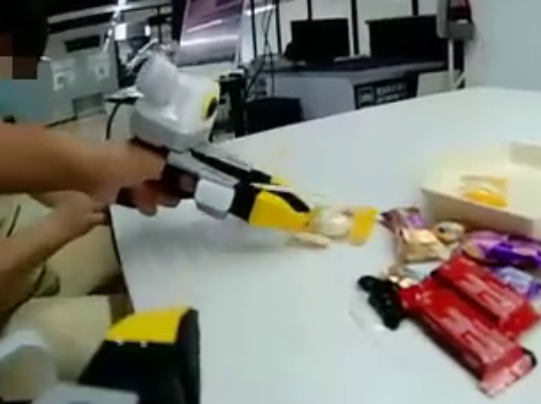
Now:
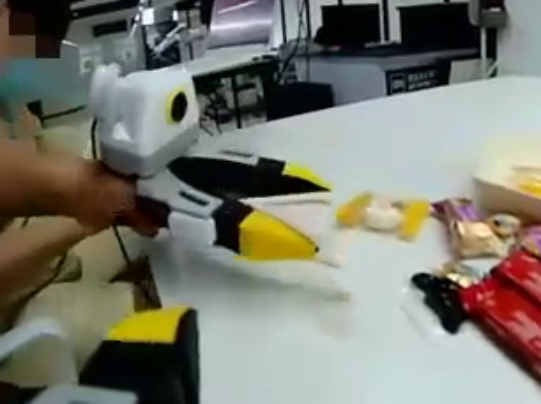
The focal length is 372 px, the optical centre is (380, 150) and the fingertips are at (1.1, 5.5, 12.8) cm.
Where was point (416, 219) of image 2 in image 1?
[365, 226]
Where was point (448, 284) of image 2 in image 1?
[390, 286]
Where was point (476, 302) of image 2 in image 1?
[414, 301]
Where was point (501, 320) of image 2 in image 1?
[436, 317]
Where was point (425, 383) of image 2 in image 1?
[365, 374]
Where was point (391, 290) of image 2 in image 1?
[339, 291]
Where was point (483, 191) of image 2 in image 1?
[431, 200]
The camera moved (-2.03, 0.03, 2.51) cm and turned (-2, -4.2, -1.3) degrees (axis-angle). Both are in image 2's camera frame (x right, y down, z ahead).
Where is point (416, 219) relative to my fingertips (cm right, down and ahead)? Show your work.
In image 1: (365, 226)
Lens distortion: small
With the camera's turn undone = (365, 226) rotated by (2, 4.2, 1.3) degrees = (391, 212)
Parallax in x = 391 − 416 = -25 px
Pixels from centre = 391 − 380 = 11 px
Depth = (focal length × move right − pixels from centre × move ahead) ÷ parallax = (372 × (-2.03) − 11 × 2.51) ÷ (-25) = (-755.16 − 27.61) ÷ (-25) = -782.77 ÷ (-25) = 31.3 cm
Right of the camera ≈ 3.1 cm
Down from the camera ≈ 6.0 cm
From the fingertips = (right, down, depth) − fingertips = (3.1, 6.0, 31.3) − (1.1, 5.5, 12.8) = (2.0, 0.5, 18.5) cm
Would the fingertips close on that exact spot? no
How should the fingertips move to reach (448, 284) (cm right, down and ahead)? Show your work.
In image 1: (390, 286)
Lens distortion: too large to triangulate
Depth ≈ 22.0 cm
Right of the camera ≈ 4.3 cm
Down from the camera ≈ 8.5 cm
From the fingertips = (right, down, depth) − fingertips = (4.3, 8.5, 22.0) − (1.1, 5.5, 12.8) = (3.2, 3.0, 9.2) cm
Would the fingertips close on that exact spot? no
